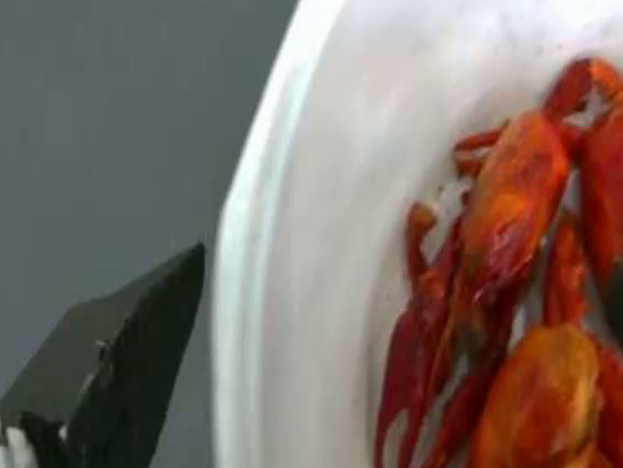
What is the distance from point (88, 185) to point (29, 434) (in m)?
0.15

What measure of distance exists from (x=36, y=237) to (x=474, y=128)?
163 millimetres

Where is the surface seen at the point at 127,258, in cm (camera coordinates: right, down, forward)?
(-6.7, 0.7, 20.4)

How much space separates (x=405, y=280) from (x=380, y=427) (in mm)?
37

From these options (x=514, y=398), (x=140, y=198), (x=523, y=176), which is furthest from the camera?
(x=140, y=198)

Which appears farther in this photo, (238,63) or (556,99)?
(238,63)

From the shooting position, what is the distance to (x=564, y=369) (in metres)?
0.14

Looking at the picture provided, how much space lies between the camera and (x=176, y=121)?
0.728 feet

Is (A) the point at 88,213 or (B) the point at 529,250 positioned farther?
(A) the point at 88,213

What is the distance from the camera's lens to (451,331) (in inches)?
6.53

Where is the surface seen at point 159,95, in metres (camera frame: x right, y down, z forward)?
(-0.060, -0.042, 0.227)

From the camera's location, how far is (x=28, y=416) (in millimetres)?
80

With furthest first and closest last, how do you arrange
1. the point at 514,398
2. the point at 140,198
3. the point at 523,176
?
the point at 140,198 > the point at 523,176 > the point at 514,398

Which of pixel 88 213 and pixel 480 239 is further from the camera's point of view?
pixel 88 213

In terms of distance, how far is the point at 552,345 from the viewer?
0.14m

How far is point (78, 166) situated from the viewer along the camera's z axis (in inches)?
8.65

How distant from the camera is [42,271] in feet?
0.68

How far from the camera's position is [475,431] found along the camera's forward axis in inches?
5.95

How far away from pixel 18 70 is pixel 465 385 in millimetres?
204

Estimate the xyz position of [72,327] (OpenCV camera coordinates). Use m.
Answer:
(-0.041, 0.012, 0.097)

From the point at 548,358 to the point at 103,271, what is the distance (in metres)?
0.15

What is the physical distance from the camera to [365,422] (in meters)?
0.17
